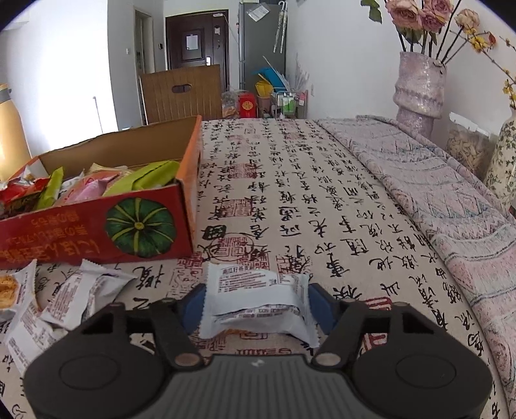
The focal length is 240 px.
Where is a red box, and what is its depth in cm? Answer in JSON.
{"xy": [97, 222], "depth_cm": 15.1}
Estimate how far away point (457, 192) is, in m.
0.269
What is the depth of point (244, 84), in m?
2.471
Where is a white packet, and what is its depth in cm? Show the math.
Pixel: (255, 290)
Opposite edges: (259, 333), (264, 269)
Apparent size = √((264 − 259)² + (333 − 269)²) = 64 px
Physical size ≈ 3.7 cm
Distance from the camera = focal length × physical size / apparent size = 240 × 3.7 / 64 = 13.9 cm
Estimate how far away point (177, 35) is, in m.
3.064
